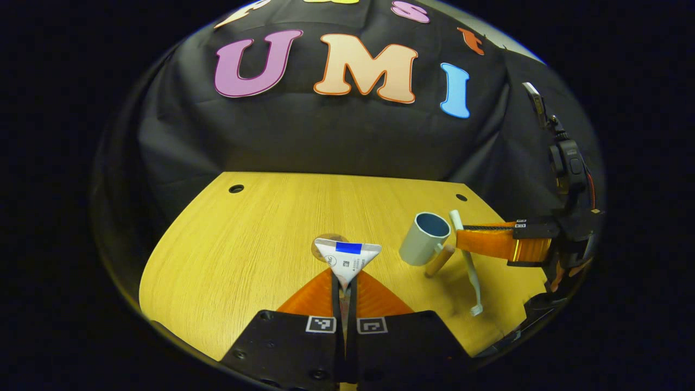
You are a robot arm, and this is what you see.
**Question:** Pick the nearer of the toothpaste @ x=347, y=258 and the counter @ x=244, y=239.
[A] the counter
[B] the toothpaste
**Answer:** [B] the toothpaste

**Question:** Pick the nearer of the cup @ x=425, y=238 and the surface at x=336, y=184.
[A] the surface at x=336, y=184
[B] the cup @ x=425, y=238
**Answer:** [B] the cup @ x=425, y=238

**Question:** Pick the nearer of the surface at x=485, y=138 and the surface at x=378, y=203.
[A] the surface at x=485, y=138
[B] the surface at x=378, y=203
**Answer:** [B] the surface at x=378, y=203

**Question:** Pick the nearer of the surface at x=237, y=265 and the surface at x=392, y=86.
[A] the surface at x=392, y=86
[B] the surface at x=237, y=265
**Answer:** [B] the surface at x=237, y=265

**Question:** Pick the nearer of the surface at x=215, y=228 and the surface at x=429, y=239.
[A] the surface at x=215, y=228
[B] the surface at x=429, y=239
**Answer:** [B] the surface at x=429, y=239

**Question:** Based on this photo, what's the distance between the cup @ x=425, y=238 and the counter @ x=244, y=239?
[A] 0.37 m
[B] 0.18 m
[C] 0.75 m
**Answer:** [A] 0.37 m

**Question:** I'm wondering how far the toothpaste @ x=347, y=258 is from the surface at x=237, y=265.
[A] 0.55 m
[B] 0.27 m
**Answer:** [B] 0.27 m

